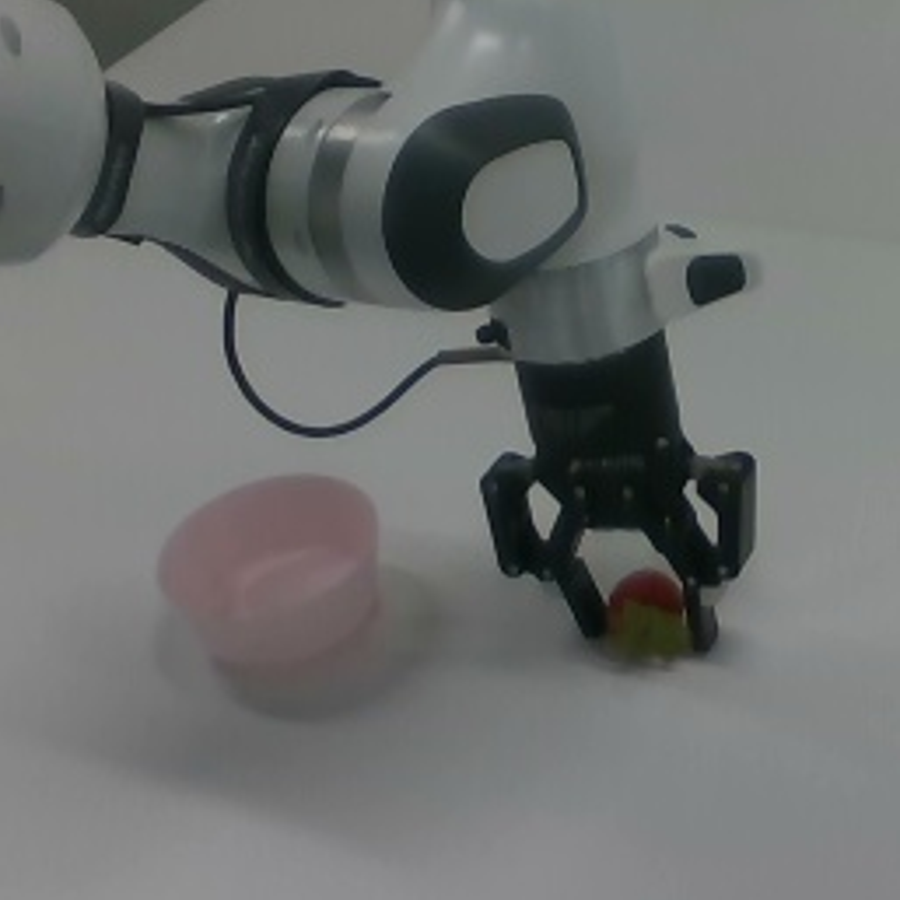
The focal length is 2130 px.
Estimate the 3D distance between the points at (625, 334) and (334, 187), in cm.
16.8
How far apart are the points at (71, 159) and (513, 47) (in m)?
0.25
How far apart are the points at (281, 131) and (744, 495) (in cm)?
29.2
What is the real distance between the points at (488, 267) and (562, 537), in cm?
21.3
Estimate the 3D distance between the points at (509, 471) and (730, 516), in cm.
11.9
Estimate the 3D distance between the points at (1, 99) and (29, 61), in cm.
1.9
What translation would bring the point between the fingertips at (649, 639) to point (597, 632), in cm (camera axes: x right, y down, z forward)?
-2.7, -0.2, 0.8
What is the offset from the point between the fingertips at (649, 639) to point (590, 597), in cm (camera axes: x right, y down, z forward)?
-3.1, -2.1, 0.2
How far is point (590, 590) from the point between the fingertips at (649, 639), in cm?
4.0
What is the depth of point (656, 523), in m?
1.04
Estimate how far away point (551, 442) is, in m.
1.02
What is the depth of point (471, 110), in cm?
89.5
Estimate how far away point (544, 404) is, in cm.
100.8
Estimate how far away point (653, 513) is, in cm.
103.7
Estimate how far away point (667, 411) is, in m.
1.03
